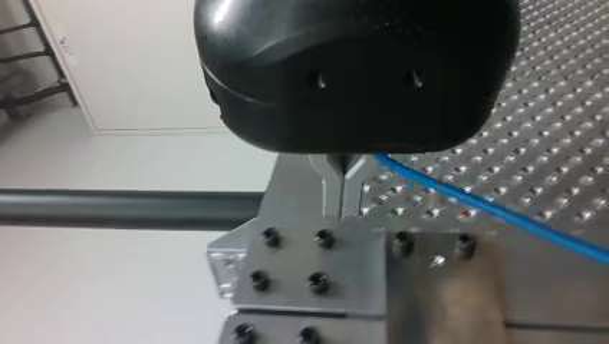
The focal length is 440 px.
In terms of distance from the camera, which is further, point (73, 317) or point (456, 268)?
point (73, 317)

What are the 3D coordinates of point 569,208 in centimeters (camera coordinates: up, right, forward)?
(-1.3, 14.5, 24.4)

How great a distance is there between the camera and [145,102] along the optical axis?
1.546 metres

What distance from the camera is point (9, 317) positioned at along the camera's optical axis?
1060 mm

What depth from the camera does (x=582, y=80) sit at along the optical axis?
34.9 centimetres

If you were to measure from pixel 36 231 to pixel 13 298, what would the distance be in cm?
24.8

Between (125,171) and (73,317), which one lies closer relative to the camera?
(73,317)

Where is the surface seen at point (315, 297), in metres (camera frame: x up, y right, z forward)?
(-0.055, 0.003, 0.213)

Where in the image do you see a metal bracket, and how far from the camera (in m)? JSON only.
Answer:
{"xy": [316, 258], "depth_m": 0.232}

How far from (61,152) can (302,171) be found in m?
1.577

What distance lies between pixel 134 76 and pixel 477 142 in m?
1.421

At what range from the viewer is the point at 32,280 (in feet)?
3.770

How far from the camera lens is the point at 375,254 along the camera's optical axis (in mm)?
230

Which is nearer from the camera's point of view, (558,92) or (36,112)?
(558,92)

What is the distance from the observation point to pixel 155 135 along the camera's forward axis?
5.326ft

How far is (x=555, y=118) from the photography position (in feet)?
1.029

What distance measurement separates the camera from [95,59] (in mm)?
1453

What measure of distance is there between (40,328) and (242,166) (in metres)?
0.699
